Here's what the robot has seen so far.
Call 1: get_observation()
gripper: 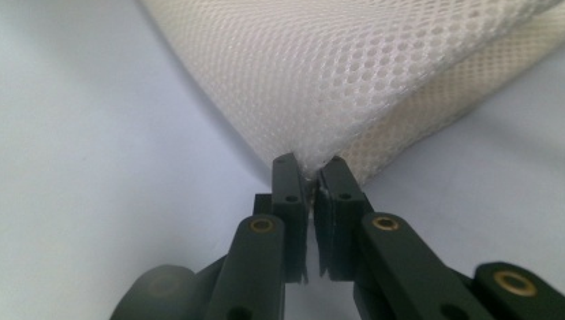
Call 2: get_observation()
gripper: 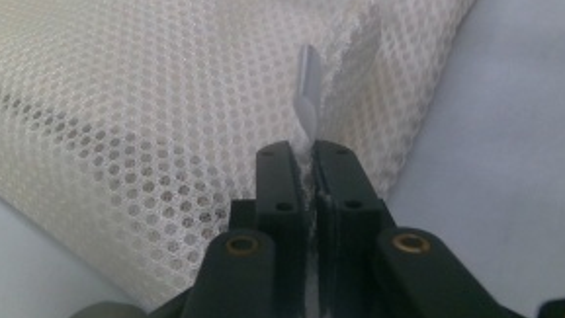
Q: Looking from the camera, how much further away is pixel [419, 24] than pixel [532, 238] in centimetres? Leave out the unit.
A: 3.8
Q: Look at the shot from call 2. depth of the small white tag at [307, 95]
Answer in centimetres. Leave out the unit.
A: 11.8
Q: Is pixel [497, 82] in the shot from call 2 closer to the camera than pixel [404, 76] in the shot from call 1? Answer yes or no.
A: No.
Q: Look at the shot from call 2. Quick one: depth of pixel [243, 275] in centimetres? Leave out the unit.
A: 6.3
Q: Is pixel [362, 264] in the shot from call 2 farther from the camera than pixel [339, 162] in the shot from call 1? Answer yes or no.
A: No.
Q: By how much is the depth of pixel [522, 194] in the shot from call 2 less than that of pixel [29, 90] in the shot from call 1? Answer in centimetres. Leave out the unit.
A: 4.4
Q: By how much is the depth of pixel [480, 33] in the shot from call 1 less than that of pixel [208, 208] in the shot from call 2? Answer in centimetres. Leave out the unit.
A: 3.0
